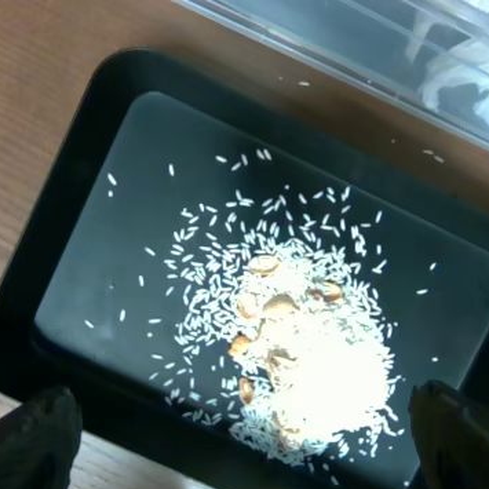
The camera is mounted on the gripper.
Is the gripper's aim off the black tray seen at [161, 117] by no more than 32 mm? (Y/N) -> N.
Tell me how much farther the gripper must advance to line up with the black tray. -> Around 189 mm.
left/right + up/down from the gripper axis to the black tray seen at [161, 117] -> Left by 44 mm, up by 28 mm.
